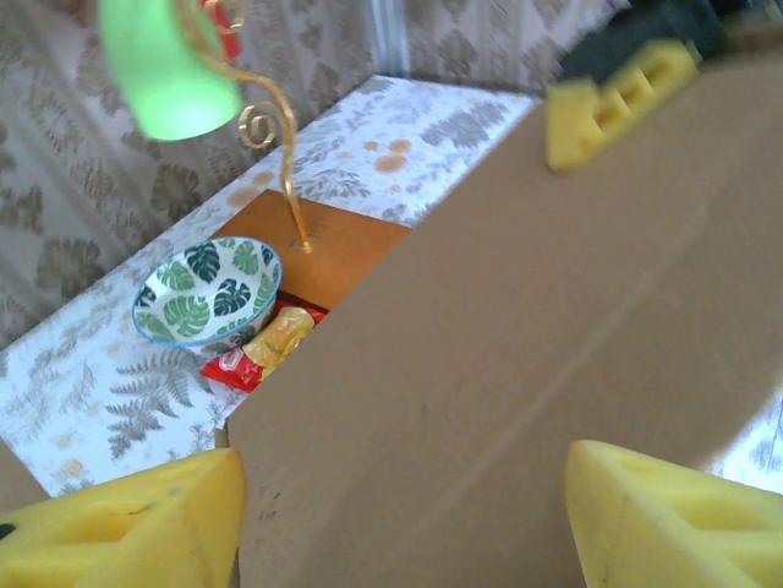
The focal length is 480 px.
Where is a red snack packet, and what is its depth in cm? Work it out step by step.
Pixel: (240, 368)
Endpoints: (224, 383), (301, 306)
Size in the image = √((301 − 224)² + (383 − 306)²) = 109 px
True size ≈ 8.6 cm
Depth = focal length × true size / size in the image = 480 × 8.6 / 109 = 37.9 cm
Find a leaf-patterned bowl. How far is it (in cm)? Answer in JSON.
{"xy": [204, 303], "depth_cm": 43.4}
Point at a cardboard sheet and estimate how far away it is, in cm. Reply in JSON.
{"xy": [600, 303], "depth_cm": 14.9}
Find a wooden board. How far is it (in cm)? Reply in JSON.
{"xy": [351, 241], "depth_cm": 45.9}
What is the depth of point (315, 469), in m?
0.184
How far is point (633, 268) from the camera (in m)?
0.148
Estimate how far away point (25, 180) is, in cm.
43.3
